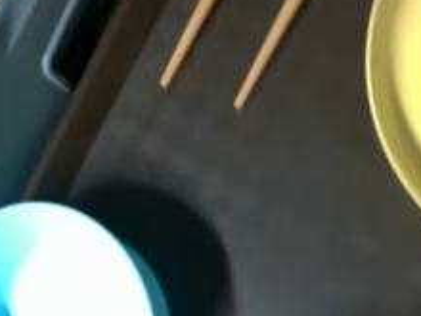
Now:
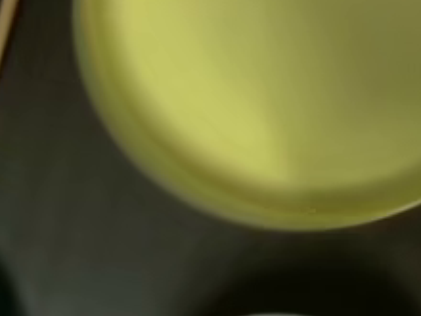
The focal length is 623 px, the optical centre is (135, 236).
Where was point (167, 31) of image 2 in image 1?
out of view
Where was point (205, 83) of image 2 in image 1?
out of view
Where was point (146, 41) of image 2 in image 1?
out of view
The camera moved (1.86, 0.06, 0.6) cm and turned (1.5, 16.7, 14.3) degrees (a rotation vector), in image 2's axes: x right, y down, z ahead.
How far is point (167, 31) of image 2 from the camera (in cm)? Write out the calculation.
In image 1: out of view, so can't triangulate
Estimated depth ≈ 26.5 cm
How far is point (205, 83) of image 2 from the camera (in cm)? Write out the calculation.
In image 1: out of view, so can't triangulate
Estimated depth ≈ 26.3 cm
